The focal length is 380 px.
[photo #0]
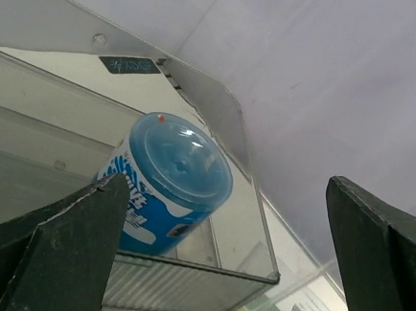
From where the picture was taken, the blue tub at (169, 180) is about 18.8 cm away.
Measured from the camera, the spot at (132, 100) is 52.9 cm away.
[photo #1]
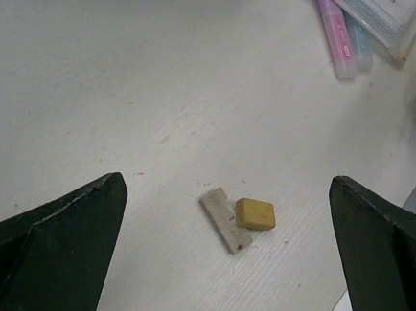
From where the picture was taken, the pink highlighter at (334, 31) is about 39.2 cm away.
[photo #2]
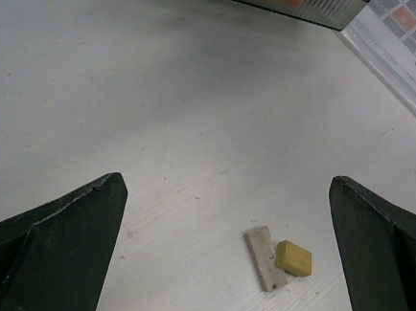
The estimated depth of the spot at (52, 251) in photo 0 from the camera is 9.5 cm.
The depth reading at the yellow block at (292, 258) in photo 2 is 32.5 cm.
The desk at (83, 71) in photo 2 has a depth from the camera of 36.6 cm.
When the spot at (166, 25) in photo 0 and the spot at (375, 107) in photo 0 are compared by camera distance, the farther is the spot at (166, 25) in photo 0.
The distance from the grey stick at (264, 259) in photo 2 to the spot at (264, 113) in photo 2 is 15.0 cm.
